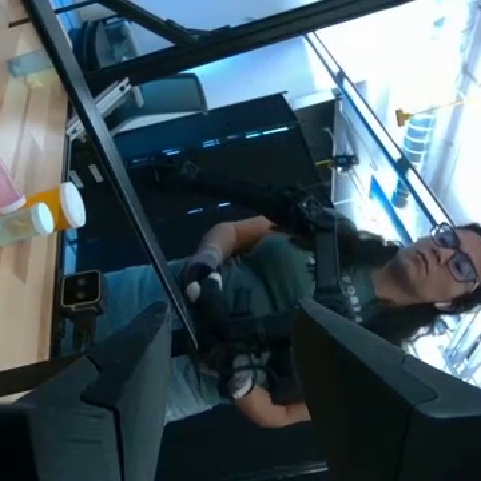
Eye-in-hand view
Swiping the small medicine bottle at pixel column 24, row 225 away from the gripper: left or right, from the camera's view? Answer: left
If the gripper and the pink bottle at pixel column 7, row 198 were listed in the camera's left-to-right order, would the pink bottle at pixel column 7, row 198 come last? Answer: no
